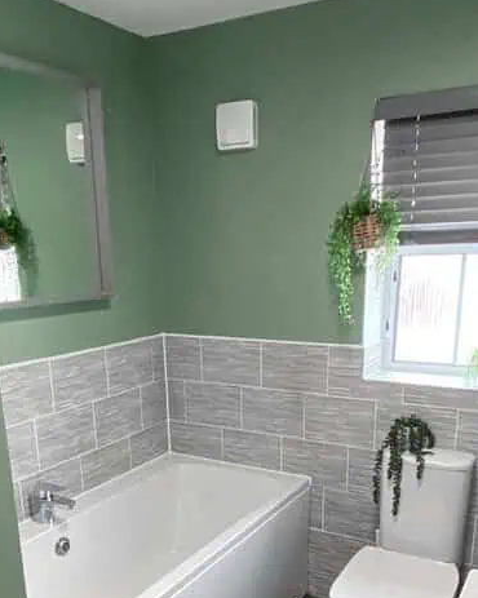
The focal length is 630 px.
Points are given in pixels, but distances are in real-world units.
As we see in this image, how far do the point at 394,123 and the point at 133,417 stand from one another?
1.58 meters

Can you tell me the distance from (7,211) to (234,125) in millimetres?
960

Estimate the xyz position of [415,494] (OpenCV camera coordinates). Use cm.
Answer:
(67, 75, 229)

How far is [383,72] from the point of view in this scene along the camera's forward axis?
2.50m

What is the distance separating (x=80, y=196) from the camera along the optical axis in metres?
2.62

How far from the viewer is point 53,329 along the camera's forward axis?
2.44 m

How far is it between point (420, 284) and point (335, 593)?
1278mm

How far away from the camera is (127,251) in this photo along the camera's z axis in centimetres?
279

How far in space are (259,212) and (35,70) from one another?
0.96 m

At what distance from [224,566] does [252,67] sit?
1.92 m

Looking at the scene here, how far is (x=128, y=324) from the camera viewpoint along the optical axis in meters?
2.78

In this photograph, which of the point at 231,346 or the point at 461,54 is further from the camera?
the point at 231,346

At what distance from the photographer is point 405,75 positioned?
2.46 meters

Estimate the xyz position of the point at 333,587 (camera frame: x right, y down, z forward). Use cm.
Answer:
(33, 99, 199)

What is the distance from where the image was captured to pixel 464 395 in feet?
7.71

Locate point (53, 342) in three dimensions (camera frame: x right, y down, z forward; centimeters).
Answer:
(-72, 19, 243)

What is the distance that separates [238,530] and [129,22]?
202 centimetres

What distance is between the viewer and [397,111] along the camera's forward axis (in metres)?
2.48

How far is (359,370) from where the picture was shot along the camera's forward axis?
8.33ft
